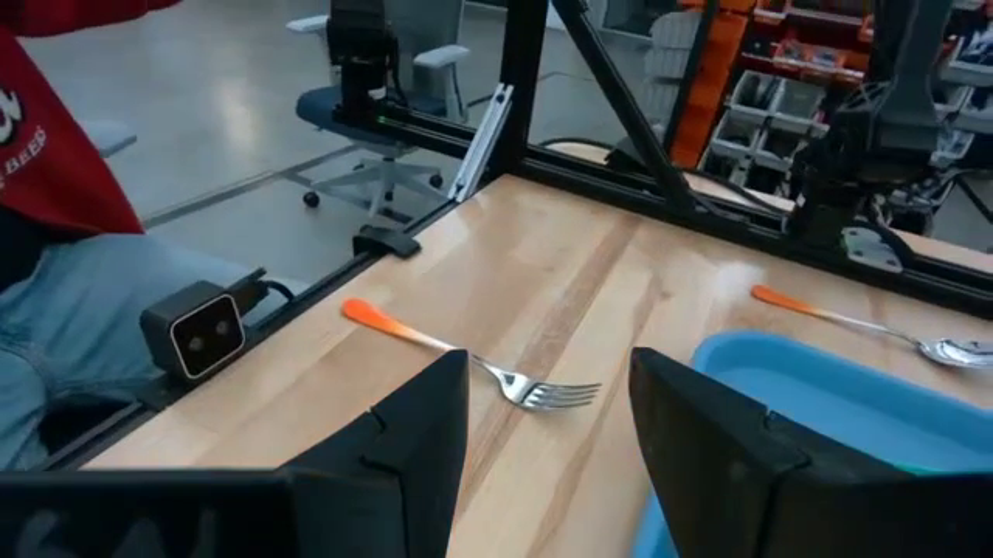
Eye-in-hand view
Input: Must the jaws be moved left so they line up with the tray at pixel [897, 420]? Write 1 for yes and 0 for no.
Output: 0
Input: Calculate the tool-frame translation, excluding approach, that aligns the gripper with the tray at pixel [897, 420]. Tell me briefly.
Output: Move 11 inches to the right and 6 inches down.
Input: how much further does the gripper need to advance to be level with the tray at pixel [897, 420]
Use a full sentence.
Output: In the gripper's forward direction, the gap from the tips to the tray at pixel [897, 420] measures 8 inches.
